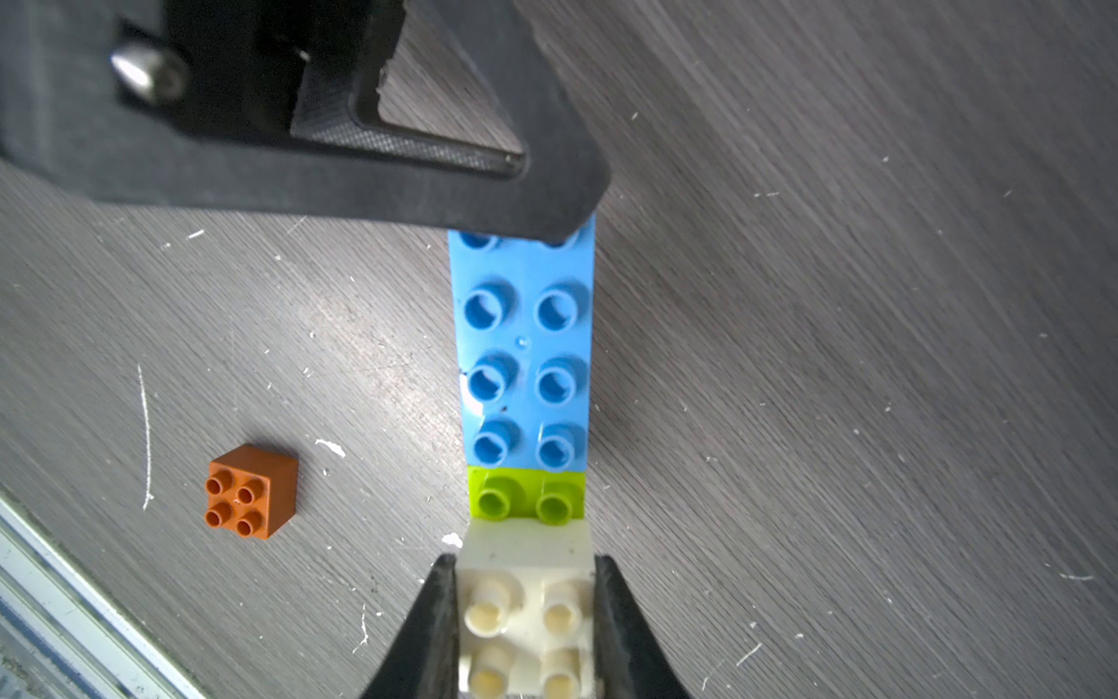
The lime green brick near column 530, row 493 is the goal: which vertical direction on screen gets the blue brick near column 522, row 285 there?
Down.
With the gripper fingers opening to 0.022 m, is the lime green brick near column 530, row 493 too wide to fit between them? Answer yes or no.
No.
